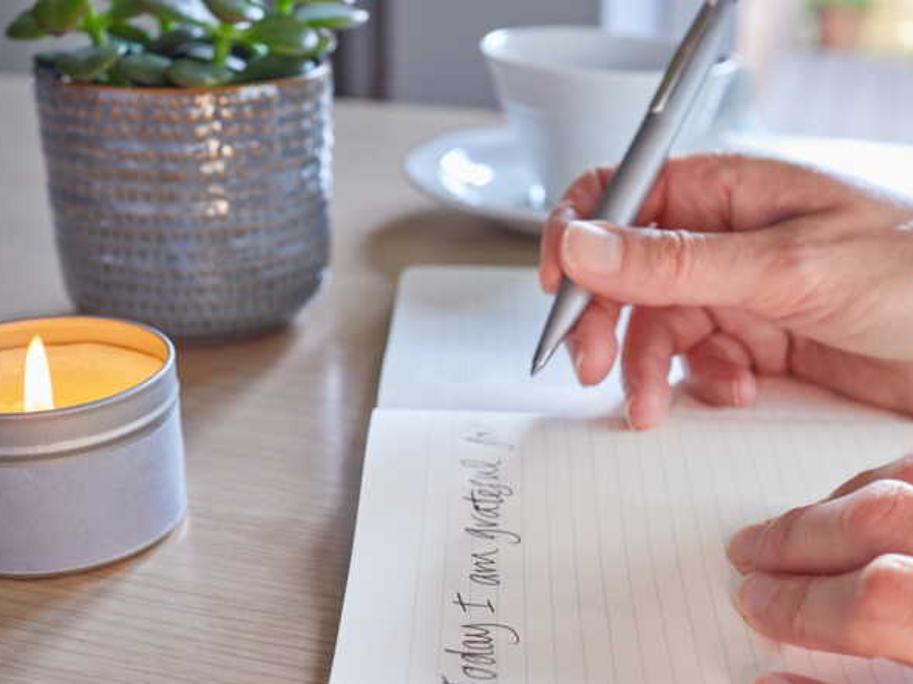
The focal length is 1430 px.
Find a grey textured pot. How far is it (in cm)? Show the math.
Position in the image: (190, 201)
Opposite edges: (51, 179), (326, 223)
Apparent size = sqrt((326 - 51)^2 + (223 - 179)^2) = 278 px
True size ≈ 8.7 cm
Depth = focal length * true size / apparent size = 1430 * 8.7 / 278 = 44.8 cm
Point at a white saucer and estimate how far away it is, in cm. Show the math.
Position in the image: (481, 176)
Opposite edges: (416, 148), (550, 210)
Apparent size = sqrt((550 - 416)^2 + (210 - 148)^2) = 148 px
True size ≈ 6.3 cm
Depth = focal length * true size / apparent size = 1430 * 6.3 / 148 = 60.9 cm
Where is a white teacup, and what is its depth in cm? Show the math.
Position in the image: (597, 96)
Opposite edges: (498, 90), (748, 105)
Apparent size = sqrt((748 - 498)^2 + (105 - 90)^2) = 250 px
True size ≈ 9.7 cm
Depth = focal length * true size / apparent size = 1430 * 9.7 / 250 = 55.5 cm
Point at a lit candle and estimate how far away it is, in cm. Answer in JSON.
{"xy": [64, 375], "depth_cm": 38.0}
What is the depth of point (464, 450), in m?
0.39
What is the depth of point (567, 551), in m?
0.36
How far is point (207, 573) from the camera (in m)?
0.36
